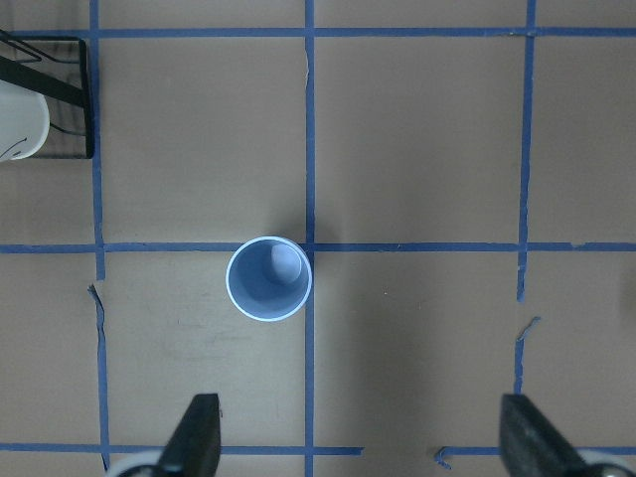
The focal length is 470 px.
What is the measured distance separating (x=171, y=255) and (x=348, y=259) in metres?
0.204

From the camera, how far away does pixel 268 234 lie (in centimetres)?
53.3

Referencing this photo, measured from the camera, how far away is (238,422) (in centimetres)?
55.5

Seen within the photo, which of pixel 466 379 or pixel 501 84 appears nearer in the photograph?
pixel 501 84

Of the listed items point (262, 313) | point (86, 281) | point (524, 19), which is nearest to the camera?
point (262, 313)

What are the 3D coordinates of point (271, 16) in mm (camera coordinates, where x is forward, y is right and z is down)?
(507, -60, -242)

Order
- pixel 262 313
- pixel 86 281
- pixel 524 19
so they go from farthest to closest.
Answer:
pixel 86 281 → pixel 524 19 → pixel 262 313

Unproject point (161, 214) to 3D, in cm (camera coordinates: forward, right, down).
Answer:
(53.0, -18.8, -2.7)

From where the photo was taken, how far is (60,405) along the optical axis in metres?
0.553

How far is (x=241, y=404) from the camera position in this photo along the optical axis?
0.553m

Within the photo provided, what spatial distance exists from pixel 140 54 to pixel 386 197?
1.032 feet

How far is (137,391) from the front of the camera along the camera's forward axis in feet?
1.809

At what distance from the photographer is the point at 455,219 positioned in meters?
0.528

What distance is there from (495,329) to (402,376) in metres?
0.120

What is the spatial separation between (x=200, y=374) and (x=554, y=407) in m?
0.420

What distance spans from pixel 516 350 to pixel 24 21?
2.187 ft

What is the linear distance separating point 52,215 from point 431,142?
0.439 meters

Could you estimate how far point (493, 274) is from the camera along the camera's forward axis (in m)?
0.533

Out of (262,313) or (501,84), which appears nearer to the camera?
(262,313)

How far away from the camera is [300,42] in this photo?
509 millimetres

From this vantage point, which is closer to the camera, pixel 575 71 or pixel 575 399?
pixel 575 71

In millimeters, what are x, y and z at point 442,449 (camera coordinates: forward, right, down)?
(555, 139, 253)

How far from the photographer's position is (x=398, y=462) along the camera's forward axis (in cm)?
55.7
